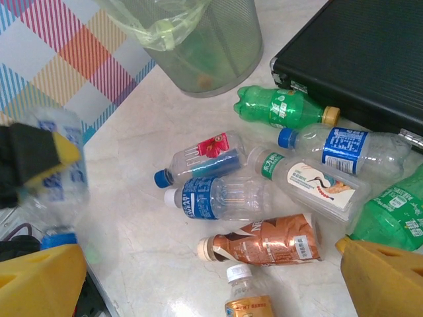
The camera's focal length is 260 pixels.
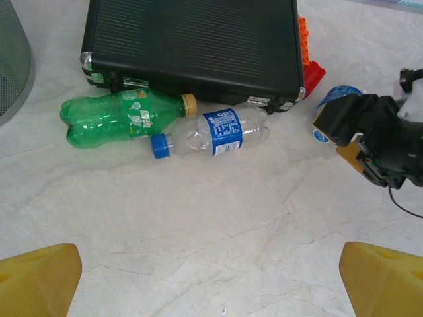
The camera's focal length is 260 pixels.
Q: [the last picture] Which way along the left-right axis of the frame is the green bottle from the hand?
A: left
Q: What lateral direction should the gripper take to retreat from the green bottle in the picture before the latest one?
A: left
